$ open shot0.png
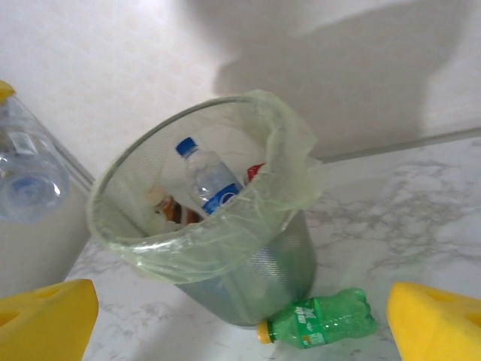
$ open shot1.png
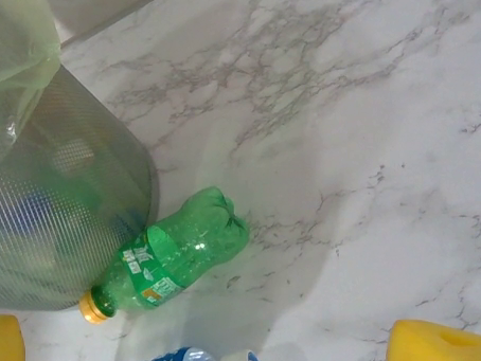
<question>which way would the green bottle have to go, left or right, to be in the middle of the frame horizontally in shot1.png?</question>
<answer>right</answer>
